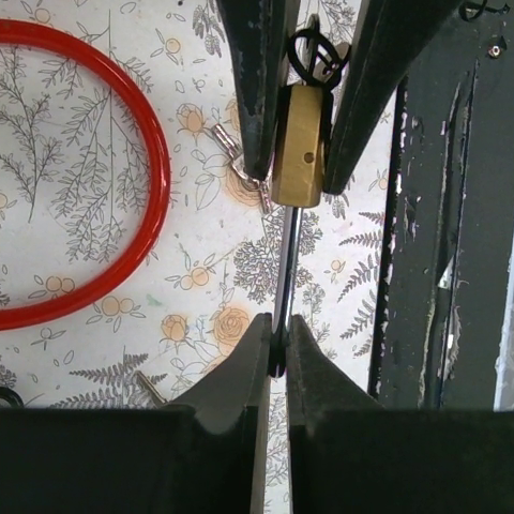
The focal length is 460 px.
- How broad is the brass padlock seen at 304,129 in centimetres?
- 1.1 cm
- What's the as-the-crow-flies distance from the small silver key seen at 218,133 to the brass padlock seen at 304,129 in centimetres?
- 22.1 cm
- In this image, which is closer: the small silver key seen at 218,133 or the brass padlock seen at 304,129?
- the brass padlock
- What's your best estimate of how long the brass padlock seen at 304,129 is in centimetres?
- 2.6 cm
